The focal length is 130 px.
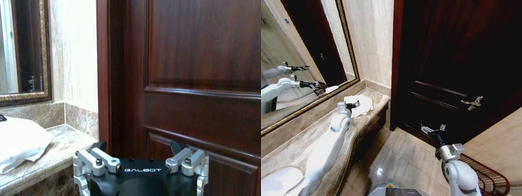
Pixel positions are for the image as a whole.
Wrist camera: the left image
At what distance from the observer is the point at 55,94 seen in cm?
83.7

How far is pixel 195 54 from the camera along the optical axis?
1.512 feet

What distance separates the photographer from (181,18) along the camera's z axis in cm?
48.2

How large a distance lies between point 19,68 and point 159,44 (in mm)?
1613

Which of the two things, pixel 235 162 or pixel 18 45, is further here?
pixel 18 45

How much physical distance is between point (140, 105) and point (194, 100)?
0.787 ft

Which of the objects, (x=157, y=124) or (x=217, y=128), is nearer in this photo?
(x=217, y=128)

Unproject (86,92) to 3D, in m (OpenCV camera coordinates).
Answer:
(-0.253, -0.032, 0.723)

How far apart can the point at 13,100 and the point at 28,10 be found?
113.5 cm

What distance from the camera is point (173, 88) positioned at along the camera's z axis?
20.43 inches

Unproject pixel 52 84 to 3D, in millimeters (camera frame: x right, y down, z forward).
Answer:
(-491, -73, 812)

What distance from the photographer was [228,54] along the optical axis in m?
0.404

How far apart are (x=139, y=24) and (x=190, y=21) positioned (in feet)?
0.734

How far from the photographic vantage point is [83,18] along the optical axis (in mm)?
712

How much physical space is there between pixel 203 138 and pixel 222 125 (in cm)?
6.9

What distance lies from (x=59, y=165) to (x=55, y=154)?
56 millimetres

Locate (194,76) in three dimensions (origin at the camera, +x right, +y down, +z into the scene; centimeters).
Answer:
(21.8, -6.4, 46.7)

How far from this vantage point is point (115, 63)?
0.616 metres

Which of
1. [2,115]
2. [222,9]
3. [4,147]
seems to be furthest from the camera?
[2,115]

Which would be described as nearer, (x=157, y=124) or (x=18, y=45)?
(x=157, y=124)

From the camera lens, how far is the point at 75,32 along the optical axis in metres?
0.770

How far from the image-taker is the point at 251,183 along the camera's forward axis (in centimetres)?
38.6

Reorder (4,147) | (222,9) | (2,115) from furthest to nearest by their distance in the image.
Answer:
(2,115) > (4,147) > (222,9)
